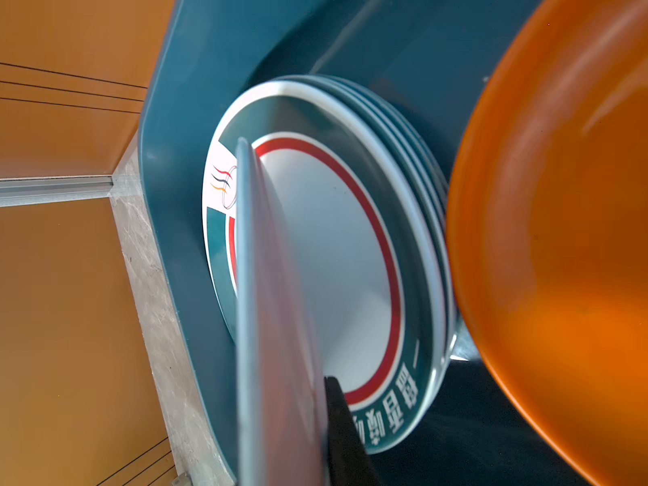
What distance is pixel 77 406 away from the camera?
1.870 feet

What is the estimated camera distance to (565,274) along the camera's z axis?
3.45 inches

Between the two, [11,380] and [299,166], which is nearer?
[299,166]

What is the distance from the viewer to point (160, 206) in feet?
0.67

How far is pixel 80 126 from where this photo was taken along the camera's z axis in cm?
40.4

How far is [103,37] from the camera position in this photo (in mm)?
263

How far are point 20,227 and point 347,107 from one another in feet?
2.54

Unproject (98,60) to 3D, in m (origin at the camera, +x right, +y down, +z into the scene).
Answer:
(-0.257, -0.194, 0.290)

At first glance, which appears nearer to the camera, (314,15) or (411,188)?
(411,188)

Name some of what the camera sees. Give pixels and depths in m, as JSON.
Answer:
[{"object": "orange plate", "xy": [580, 231], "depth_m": 0.085}, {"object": "teal-rimmed plate", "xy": [340, 252], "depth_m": 0.130}]

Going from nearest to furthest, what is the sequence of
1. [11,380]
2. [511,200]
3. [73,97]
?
[511,200] < [73,97] < [11,380]

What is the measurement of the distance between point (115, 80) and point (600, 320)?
47.6cm

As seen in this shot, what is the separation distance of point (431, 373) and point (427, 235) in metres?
0.05

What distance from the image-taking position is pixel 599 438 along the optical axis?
0.08m

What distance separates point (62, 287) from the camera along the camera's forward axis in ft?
1.86

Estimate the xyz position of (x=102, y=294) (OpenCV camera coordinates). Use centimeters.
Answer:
(-52.0, 11.3, 61.2)

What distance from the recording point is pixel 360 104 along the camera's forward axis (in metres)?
0.10

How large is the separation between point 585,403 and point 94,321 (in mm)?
801
